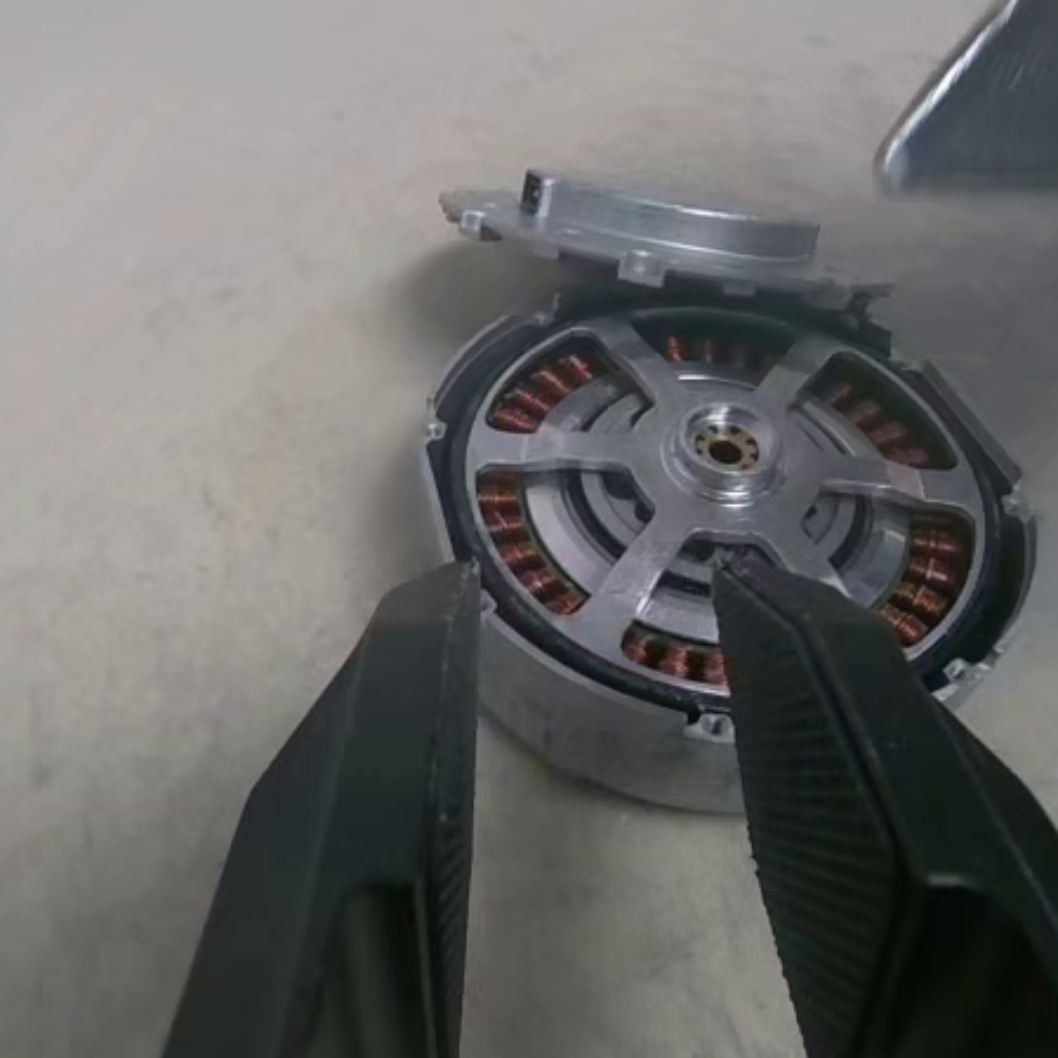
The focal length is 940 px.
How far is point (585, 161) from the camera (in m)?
0.192
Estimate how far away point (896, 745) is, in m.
0.065
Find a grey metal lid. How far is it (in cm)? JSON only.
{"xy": [653, 239], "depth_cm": 13.2}
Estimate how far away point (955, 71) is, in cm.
10.9
